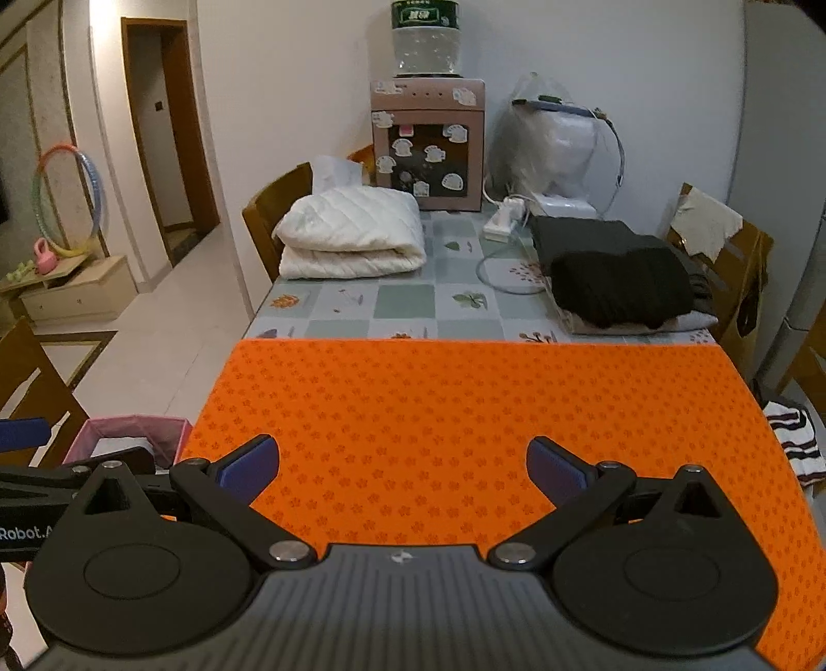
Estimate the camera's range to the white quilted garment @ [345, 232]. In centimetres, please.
64.3 cm
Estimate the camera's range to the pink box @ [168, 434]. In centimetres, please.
59.1 cm
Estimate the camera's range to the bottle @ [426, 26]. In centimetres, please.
67.6 cm
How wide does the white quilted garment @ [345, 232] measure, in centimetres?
25.2 cm
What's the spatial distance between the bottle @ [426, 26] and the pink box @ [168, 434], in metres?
1.036 m
